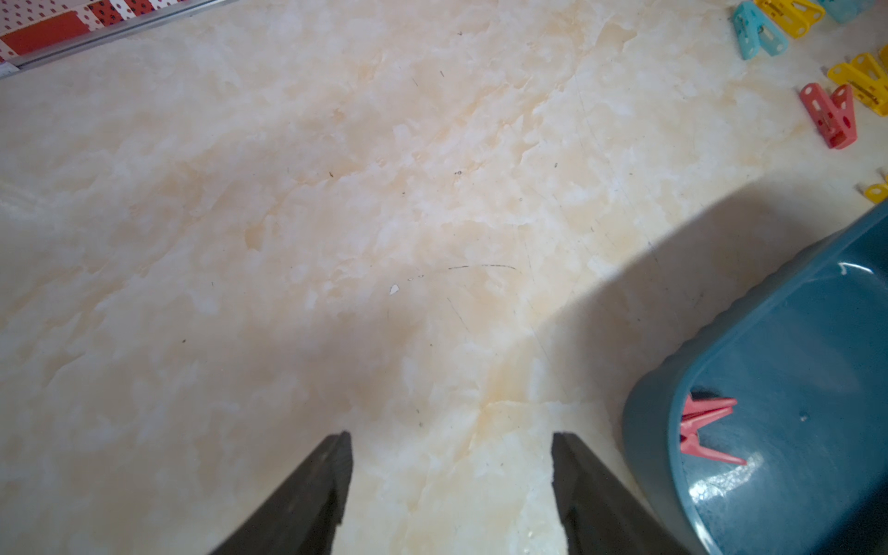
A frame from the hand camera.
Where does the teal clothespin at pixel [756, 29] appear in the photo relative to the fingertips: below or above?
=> The teal clothespin at pixel [756, 29] appears above the fingertips in the photo.
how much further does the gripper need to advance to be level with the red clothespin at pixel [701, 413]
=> Around 6.9 centimetres to go.
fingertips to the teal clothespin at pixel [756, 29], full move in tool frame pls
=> Move 27.4 centimetres right, 14.4 centimetres up and 27.5 centimetres forward.
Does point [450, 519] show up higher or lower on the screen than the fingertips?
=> Point [450, 519] is lower in the picture.
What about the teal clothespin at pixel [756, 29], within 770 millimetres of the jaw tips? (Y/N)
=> Y
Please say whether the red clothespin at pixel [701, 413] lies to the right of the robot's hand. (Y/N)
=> Y
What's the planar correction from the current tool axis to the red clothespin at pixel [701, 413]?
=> To line the gripper up with the red clothespin at pixel [701, 413] in its own frame, it should move 15.1 centimetres right and 6.6 centimetres down.
